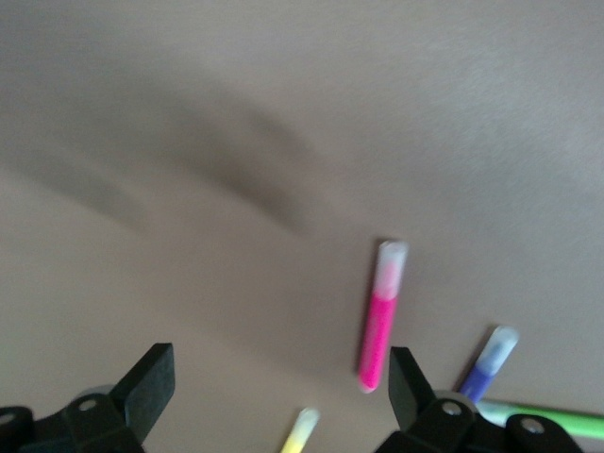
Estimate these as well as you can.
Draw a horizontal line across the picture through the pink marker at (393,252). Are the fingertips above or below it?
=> Below.
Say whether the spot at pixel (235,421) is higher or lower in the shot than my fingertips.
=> Lower.
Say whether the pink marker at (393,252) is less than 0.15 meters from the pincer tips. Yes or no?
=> Yes.
